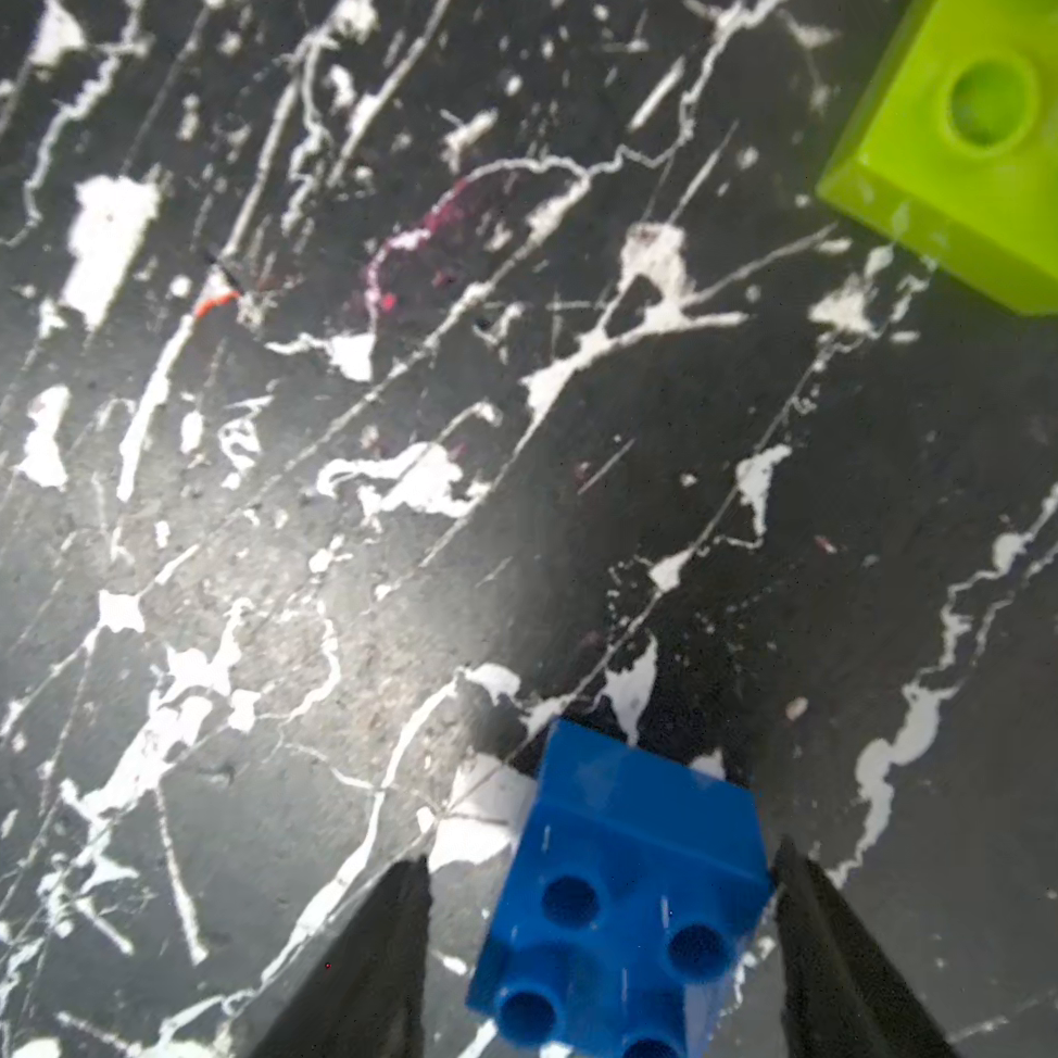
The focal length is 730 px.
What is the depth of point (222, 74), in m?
0.093
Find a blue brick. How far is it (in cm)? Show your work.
Location: (633, 898)
Edges: (509, 870), (737, 958)
Apparent span = √((737 - 509)² + (958 - 870)²) = 244 px
True span ≈ 2.9 cm
Depth = focal length × true span / apparent span = 730 × 2.9 / 244 = 8.7 cm
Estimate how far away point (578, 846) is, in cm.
8.9
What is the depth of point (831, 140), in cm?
9.1
